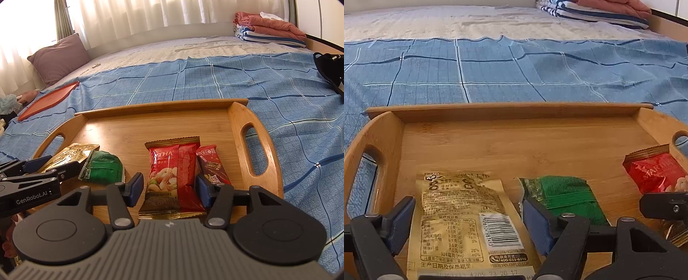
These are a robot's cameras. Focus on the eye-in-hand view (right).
Is the green packet at x=564, y=198 nearer than 10 cm to the camera or not? (Y/N) N
Say whether the tan packet at x=469, y=220 sits closer to the lens than the point at x=584, y=226 does. (Y/N) N
What's the distance from my viewpoint to the point at x=489, y=257? (Unit: cm) Answer in a sentence. That's 14.6 cm.
